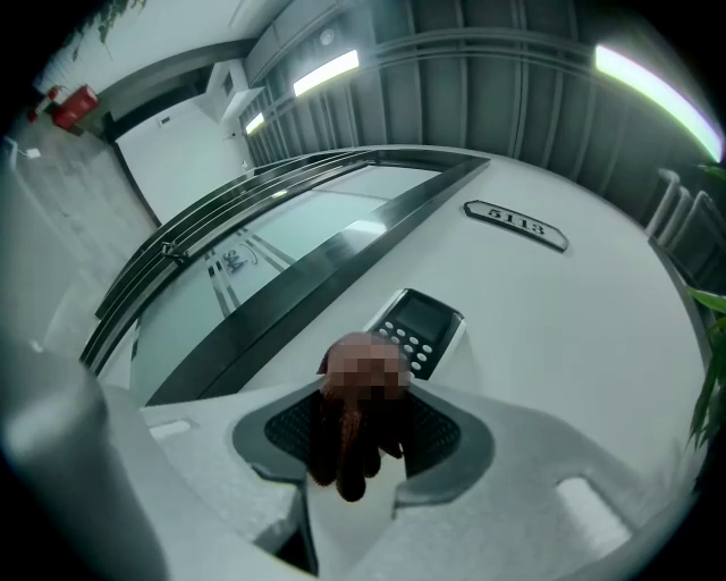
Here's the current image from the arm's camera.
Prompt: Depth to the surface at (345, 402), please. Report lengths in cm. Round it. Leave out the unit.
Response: 8

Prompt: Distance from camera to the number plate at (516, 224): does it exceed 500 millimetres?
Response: No.

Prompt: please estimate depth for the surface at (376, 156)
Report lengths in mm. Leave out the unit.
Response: 1118

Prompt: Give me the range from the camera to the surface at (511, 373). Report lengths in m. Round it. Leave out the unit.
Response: 0.14

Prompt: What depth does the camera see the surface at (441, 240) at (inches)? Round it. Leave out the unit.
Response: 12

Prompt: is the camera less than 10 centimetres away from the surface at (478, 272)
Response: No.

